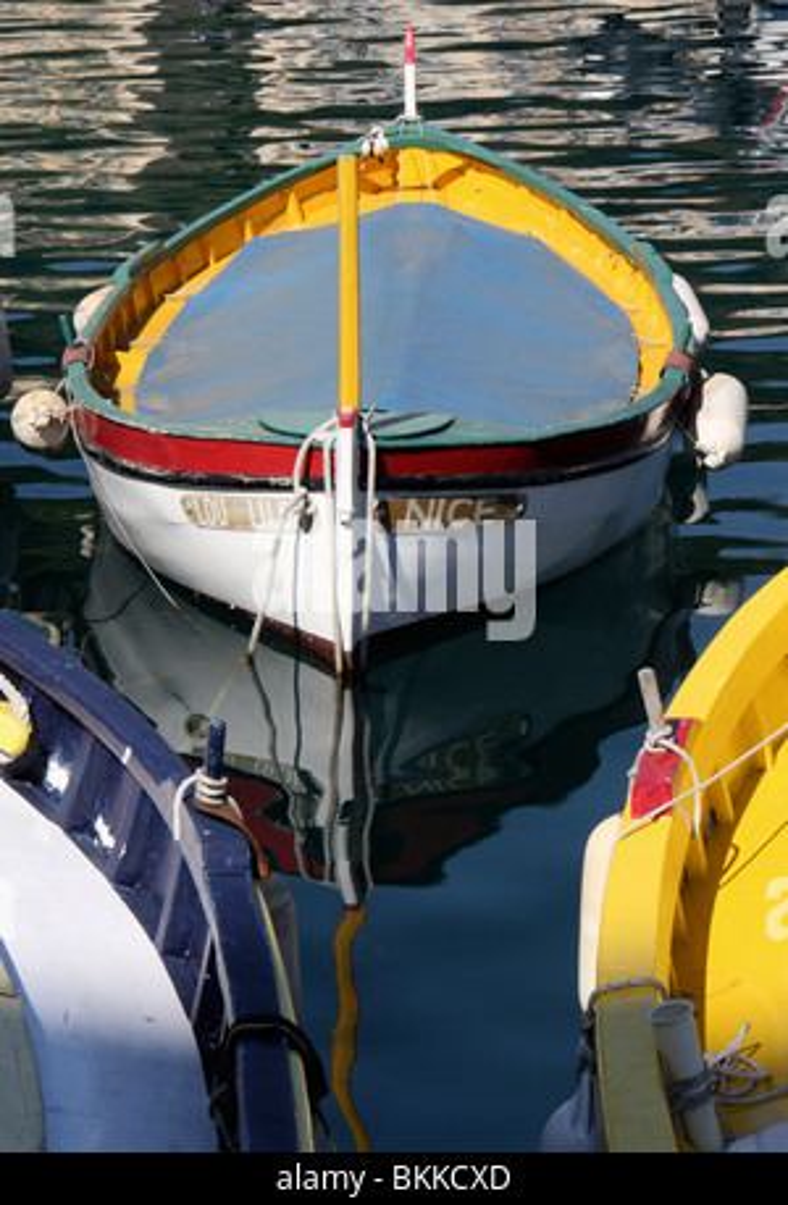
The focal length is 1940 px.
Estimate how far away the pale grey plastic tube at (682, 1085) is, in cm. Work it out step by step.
Edge pixels: (667, 999), (703, 1152)
True span ~ 40.5 cm
Span in the image = sqrt((703 - 667)**2 + (1152 - 999)**2) = 157 px
Distance from the camera = focal length * true span / span in the image = 1940 * 40.5 / 157 = 500.4 cm
